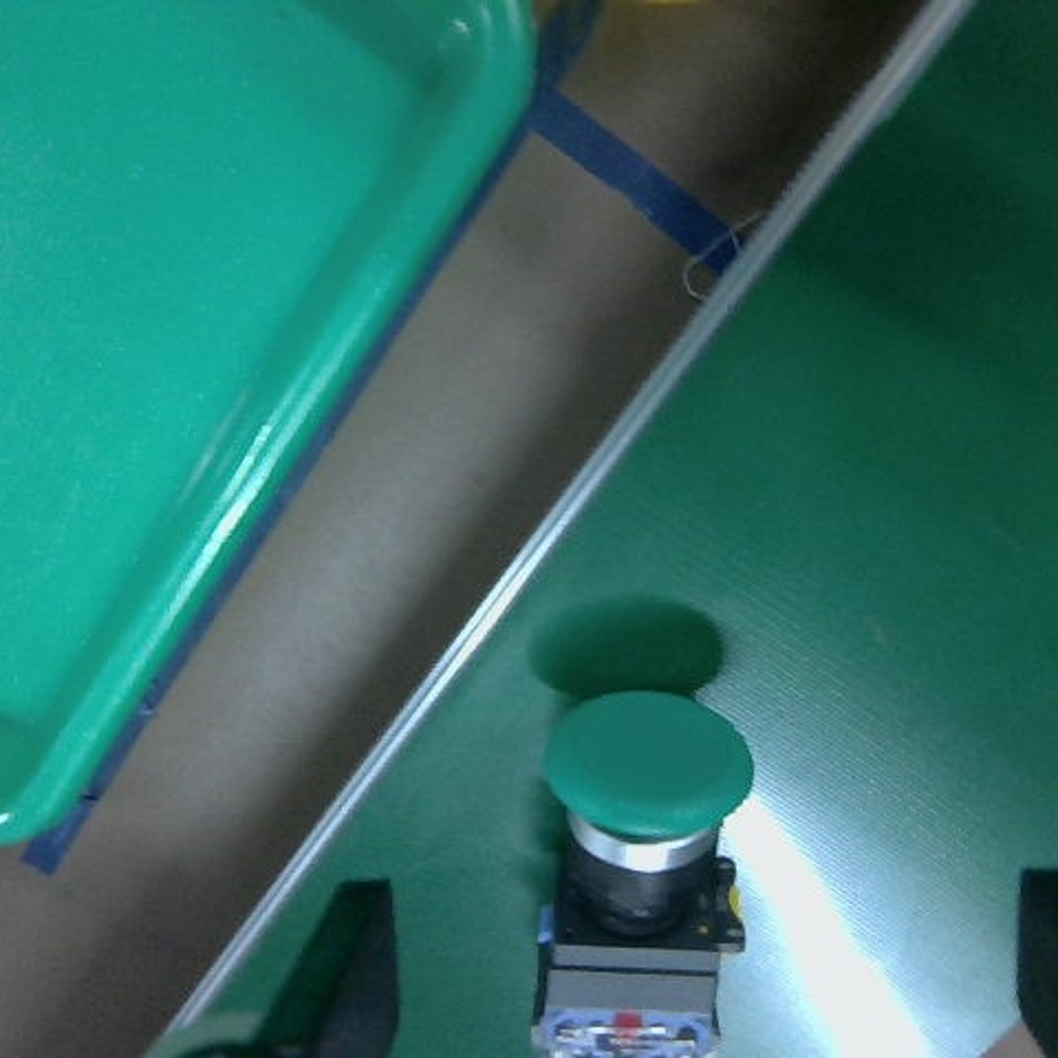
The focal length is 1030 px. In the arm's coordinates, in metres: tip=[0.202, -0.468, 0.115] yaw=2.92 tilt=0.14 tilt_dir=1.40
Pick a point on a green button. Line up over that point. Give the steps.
Green button: pixel (651, 765)
Going straight down, the gripper lands at: (688, 814)
Error right in the picture ≈ -0.006 m
Error up in the picture ≈ 0.005 m
Picture right, in the arm's axes = (cos(yaw), sin(yaw)) = (cos(2.92), sin(2.92)) = (-0.976, 0.220)
Picture up, in the arm's axes = (-sin(yaw), cos(yaw)) = (-0.220, -0.976)
Move = error right × picture right + error up × picture up = -0.006 × (-0.976, 0.220) + 0.005 × (-0.220, -0.976) = (0.005, -0.006) m
New position = tip + move = (0.202, -0.468) + (0.005, -0.006) = (0.207, -0.474) m
Distance to move = √(0.005² + (-0.006)²) = 0.008 m
Lined up before moving (within 0.02 m)? 0.008 < 0.02, so yes
